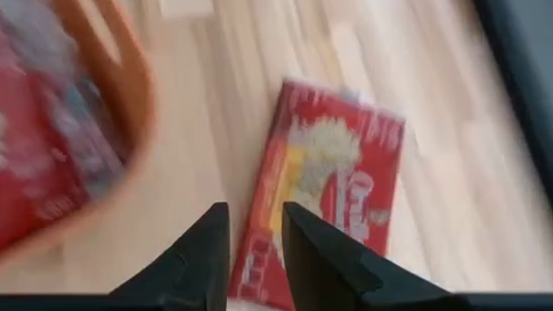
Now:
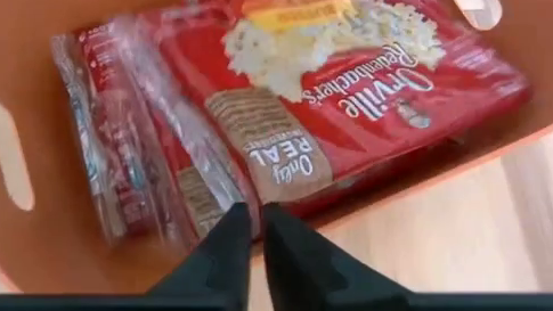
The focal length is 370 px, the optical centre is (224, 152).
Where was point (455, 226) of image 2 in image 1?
hidden
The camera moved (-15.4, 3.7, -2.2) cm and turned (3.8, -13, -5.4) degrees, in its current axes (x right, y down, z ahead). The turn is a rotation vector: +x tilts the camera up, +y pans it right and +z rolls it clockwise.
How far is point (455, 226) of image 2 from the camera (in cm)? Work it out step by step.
In image 1: hidden, so can't triangulate
Depth by eye ≈ 26.0 cm
